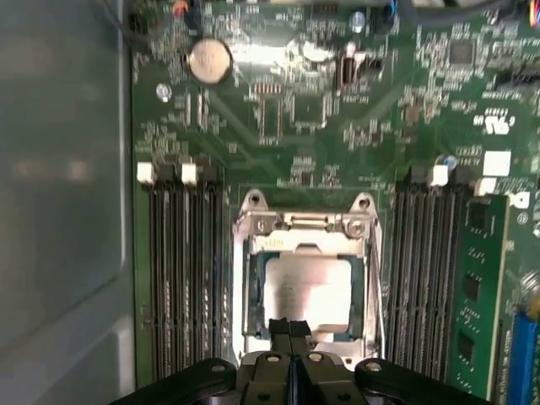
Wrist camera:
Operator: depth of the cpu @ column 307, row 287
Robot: 17 cm
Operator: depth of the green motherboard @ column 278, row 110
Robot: 17 cm
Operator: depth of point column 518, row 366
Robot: 18 cm
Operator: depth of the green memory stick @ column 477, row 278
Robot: 16 cm
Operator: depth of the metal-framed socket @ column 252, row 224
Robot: 17 cm
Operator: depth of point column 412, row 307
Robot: 18 cm
